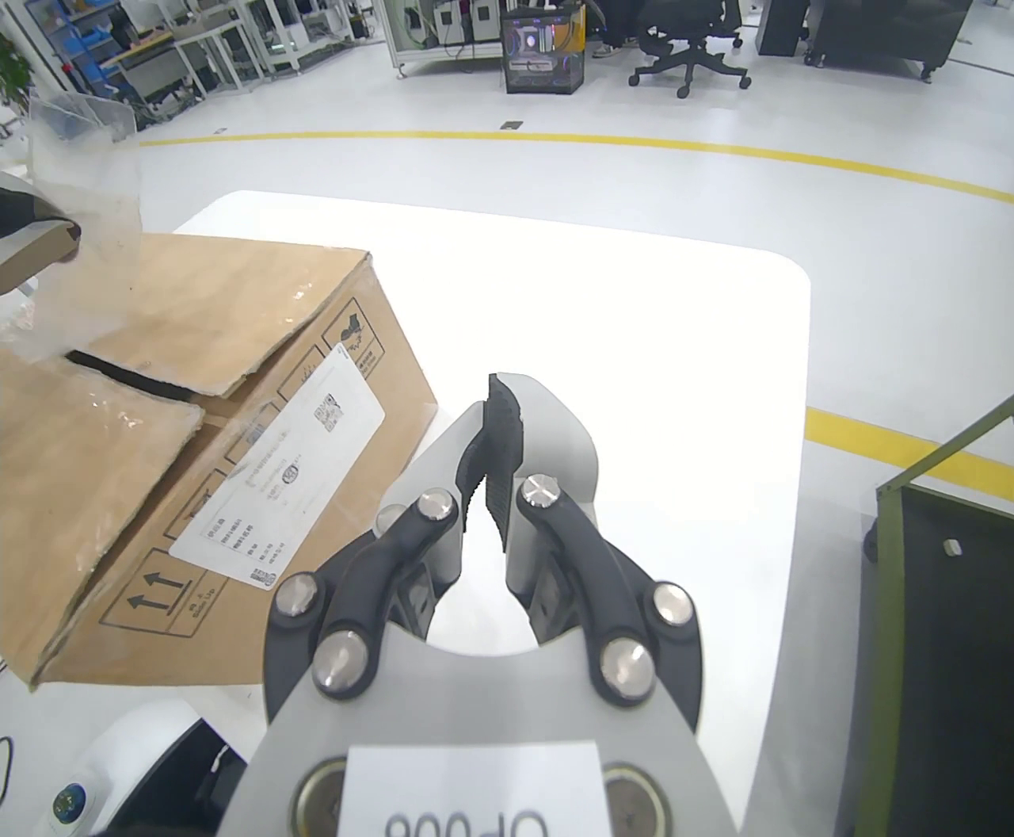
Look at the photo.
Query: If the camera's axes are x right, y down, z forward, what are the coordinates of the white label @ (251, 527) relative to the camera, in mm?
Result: (-118, 61, 189)
